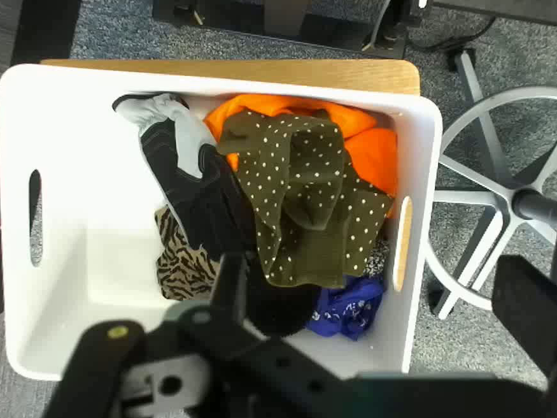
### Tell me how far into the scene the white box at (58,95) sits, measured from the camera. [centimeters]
46.4 centimeters

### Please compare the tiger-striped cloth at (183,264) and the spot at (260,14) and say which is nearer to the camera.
The tiger-striped cloth at (183,264)

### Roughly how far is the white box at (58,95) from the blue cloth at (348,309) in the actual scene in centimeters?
38.3 centimeters

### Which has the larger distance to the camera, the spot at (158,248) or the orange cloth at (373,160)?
The spot at (158,248)

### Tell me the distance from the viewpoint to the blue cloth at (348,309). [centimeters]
53.8 centimeters

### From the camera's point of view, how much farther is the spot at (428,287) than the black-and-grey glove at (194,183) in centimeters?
79.5 centimeters

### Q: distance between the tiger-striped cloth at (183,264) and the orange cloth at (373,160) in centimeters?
25.3 centimeters

